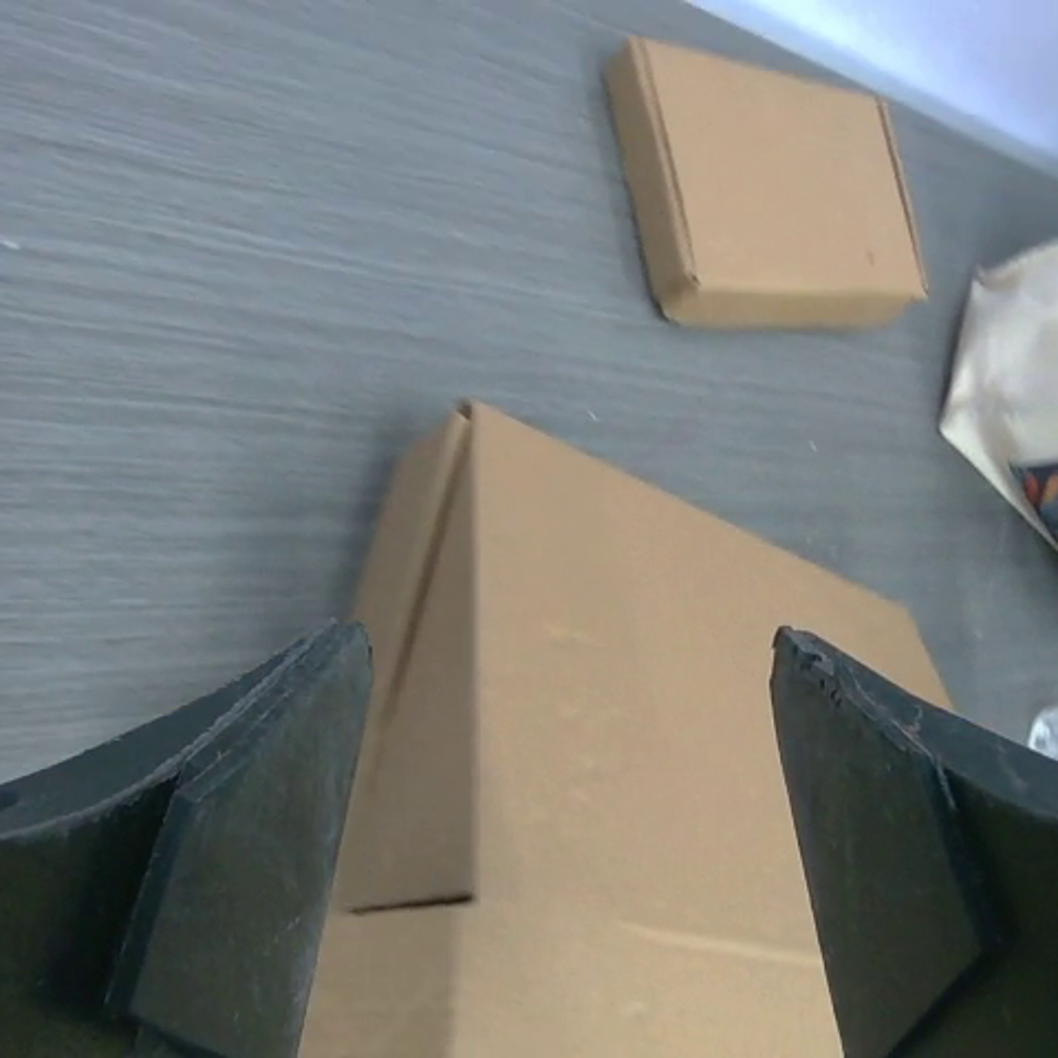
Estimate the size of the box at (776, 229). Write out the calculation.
Real size ~ 14.4 cm
Edge pixels: (741, 64), (797, 325)
Size in the image = sqrt((797 - 741)**2 + (325 - 64)**2) = 267 px
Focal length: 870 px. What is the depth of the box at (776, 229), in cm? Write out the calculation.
Depth = focal length * real size / size in the image = 870 * 14.4 / 267 = 46.9 cm
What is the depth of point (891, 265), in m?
0.517
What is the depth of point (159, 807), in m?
0.074
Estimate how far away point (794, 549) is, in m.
0.482
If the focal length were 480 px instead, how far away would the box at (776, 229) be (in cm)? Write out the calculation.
Depth = focal length * real size / size in the image = 480 * 14.4 / 267 = 25.9 cm
